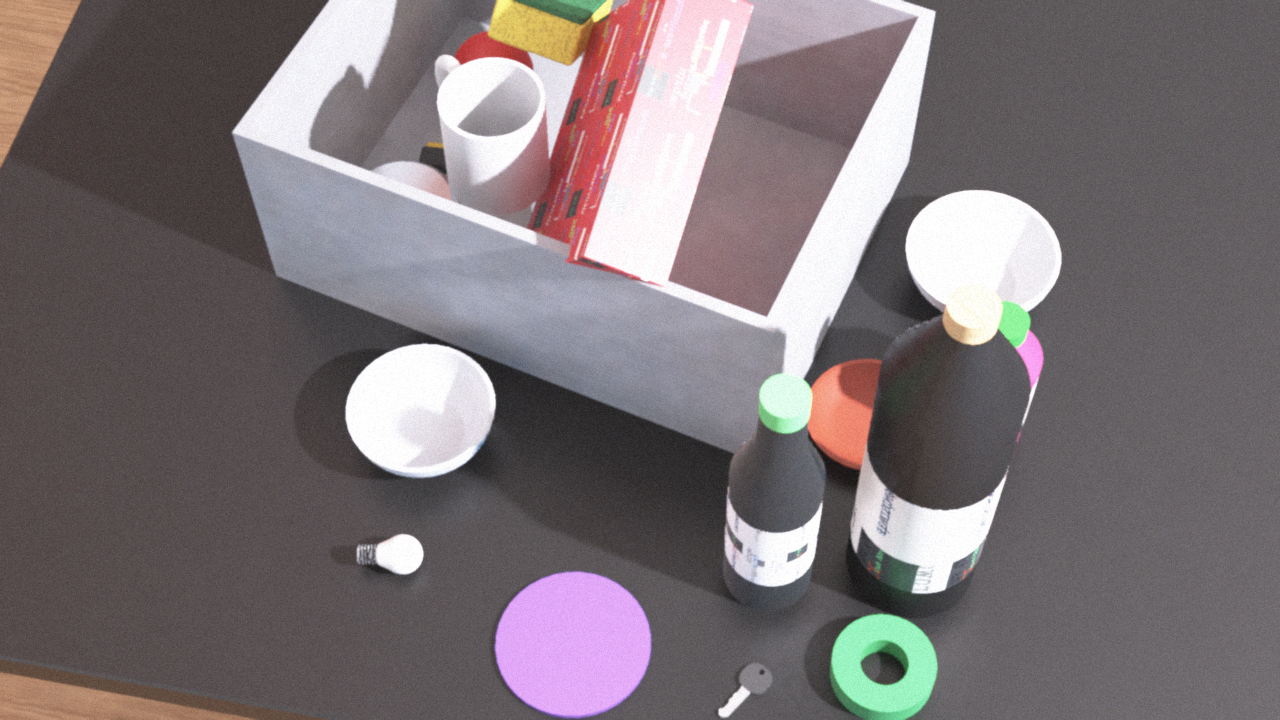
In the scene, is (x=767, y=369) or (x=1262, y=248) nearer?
(x=767, y=369)

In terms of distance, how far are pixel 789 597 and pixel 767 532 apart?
0.335ft

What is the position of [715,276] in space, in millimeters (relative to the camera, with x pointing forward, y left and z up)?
(1390, -57, 63)

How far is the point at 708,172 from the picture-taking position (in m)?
1.444

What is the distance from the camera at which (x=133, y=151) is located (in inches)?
57.70

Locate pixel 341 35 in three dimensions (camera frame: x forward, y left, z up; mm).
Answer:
(1337, 217, 236)

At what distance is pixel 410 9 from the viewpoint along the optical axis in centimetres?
143.2

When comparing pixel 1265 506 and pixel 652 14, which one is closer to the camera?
pixel 652 14

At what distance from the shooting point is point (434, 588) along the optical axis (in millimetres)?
1257

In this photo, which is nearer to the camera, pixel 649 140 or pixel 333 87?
pixel 649 140

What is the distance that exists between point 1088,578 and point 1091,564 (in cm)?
1.1

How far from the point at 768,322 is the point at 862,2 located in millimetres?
289

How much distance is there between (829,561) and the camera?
1265 millimetres

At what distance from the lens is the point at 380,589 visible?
1.257 meters

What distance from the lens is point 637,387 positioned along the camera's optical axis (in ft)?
4.250

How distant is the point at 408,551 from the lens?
4.082ft

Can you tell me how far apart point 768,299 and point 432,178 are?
0.272 metres
